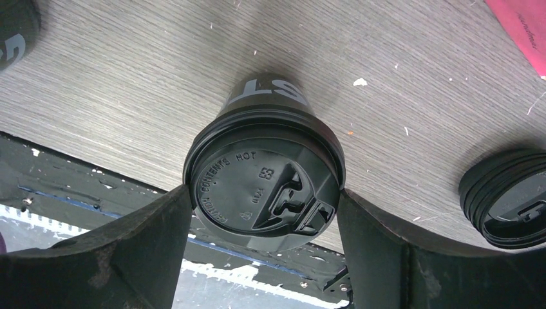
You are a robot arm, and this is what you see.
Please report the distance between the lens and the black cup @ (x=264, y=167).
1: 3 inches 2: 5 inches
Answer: 2
